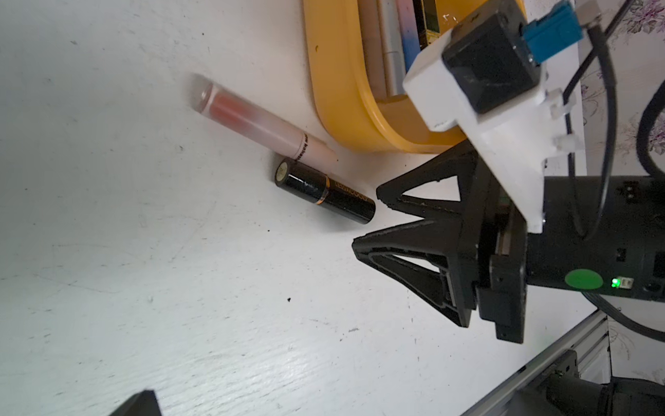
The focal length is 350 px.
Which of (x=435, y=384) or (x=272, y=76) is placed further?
(x=435, y=384)

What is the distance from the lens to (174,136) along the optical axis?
195 millimetres

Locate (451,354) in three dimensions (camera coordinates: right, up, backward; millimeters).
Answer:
(121, -139, -342)

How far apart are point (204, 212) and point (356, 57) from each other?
0.121 metres

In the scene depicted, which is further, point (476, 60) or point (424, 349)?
point (424, 349)

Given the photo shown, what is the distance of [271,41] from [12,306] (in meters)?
0.192

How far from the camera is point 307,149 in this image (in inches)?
8.97

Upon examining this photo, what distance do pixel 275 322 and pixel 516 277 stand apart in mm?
146

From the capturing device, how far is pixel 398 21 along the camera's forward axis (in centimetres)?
28.2

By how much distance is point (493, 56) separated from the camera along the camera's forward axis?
0.125 meters

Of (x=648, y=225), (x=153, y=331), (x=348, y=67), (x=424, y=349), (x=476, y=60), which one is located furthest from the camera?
(x=424, y=349)

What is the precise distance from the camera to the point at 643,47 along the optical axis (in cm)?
62.7

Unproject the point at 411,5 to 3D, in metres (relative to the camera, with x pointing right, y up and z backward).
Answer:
(0.068, 0.161, -0.294)

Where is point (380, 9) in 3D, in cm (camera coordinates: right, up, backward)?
(3.8, 14.7, -27.5)

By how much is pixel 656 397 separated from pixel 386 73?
46.5 cm

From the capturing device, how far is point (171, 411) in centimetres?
18.6

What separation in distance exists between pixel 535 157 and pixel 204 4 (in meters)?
0.197

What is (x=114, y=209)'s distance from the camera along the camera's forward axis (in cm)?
17.6

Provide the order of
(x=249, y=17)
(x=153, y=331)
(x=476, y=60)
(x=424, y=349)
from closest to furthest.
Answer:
1. (x=476, y=60)
2. (x=153, y=331)
3. (x=249, y=17)
4. (x=424, y=349)

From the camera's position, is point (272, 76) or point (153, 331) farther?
point (272, 76)

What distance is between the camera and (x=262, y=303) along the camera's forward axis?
220mm

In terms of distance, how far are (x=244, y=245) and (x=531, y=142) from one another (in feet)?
0.534

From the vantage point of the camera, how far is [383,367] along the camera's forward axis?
28.3 centimetres
